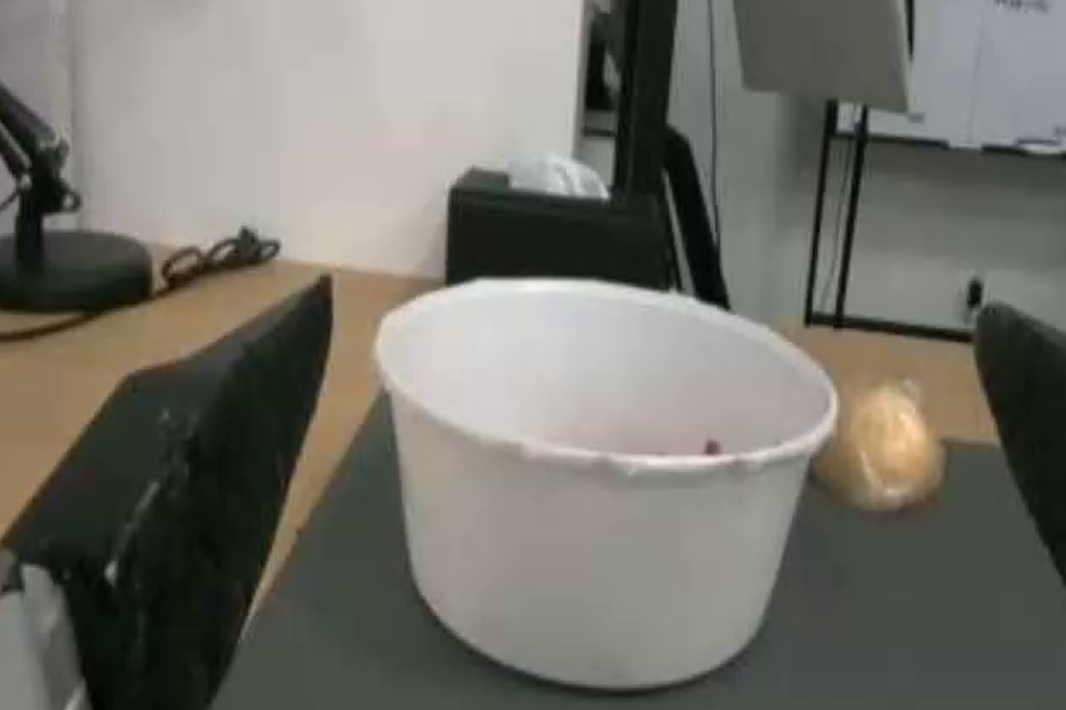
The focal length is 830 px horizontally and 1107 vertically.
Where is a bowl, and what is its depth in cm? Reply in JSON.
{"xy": [606, 474], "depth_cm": 31.5}
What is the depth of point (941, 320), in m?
3.213
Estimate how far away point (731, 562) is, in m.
0.350
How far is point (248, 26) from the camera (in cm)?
85.0
